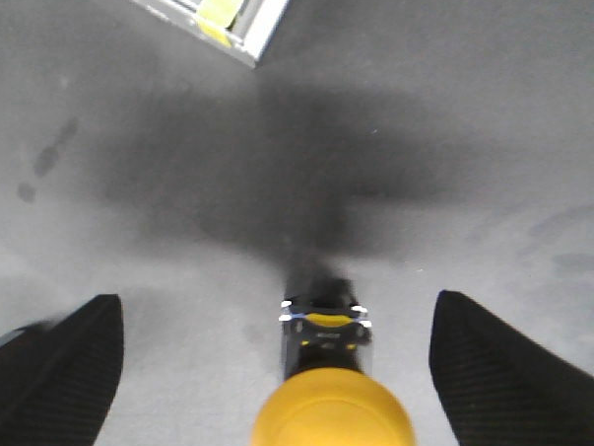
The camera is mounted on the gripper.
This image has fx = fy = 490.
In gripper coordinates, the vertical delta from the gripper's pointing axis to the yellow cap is 0.5 inches down.
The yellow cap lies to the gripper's right.
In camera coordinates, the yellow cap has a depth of 4.4 inches.
